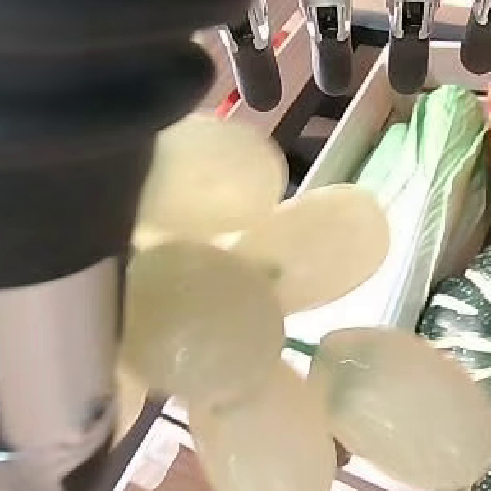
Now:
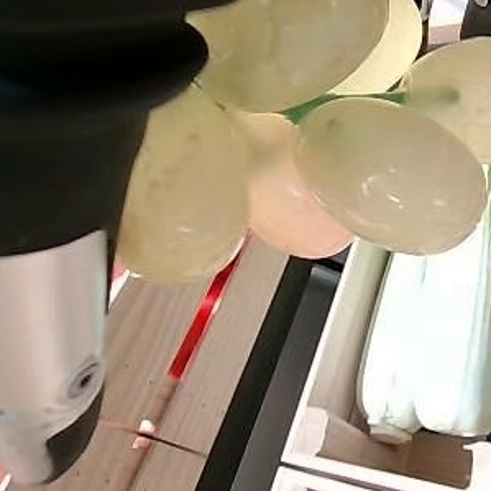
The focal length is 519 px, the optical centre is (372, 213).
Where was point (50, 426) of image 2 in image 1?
on the gripper
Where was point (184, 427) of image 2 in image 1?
hidden
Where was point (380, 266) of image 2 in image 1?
hidden
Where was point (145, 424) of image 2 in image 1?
hidden
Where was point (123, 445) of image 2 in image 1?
out of view
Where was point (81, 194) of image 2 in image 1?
on the gripper
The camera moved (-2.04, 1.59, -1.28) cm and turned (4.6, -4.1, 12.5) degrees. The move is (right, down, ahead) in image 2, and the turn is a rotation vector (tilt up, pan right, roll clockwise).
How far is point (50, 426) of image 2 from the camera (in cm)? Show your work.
Same point in image 1: it moves with the camera, so can't triangulate
Depth by eye ≈ 7.1 cm
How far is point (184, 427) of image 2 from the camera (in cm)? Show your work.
Same point in image 1: hidden, so can't triangulate
Depth by eye ≈ 37.9 cm
